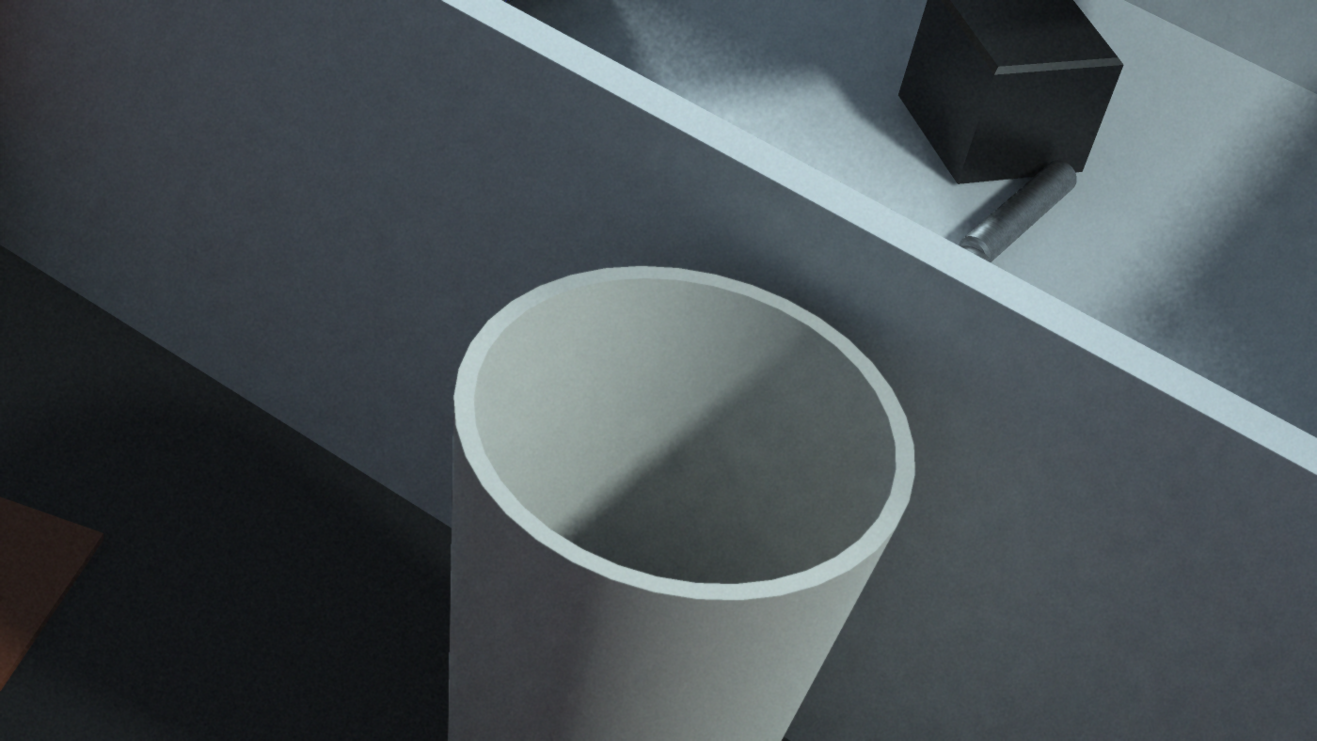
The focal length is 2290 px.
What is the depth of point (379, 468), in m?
0.469
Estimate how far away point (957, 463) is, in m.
0.381
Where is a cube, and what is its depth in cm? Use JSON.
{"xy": [1008, 86], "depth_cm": 55.7}
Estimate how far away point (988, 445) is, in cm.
37.5
